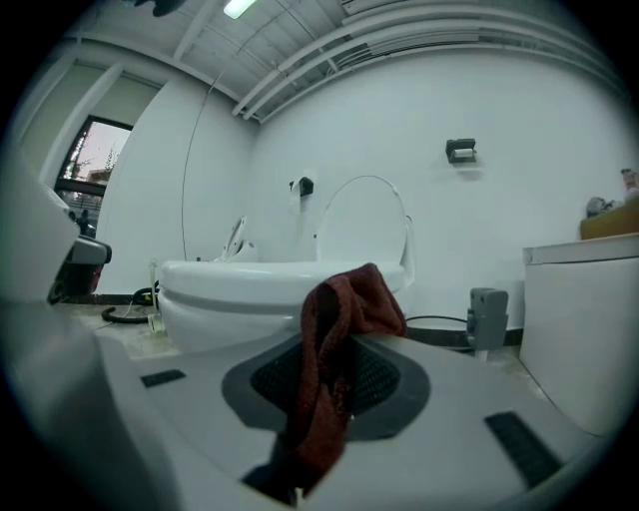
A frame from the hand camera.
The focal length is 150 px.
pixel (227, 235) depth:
1.7 m
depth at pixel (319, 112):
1.2 m
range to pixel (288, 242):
1.3 m
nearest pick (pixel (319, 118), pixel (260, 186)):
pixel (319, 118)
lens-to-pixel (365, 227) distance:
0.5 m
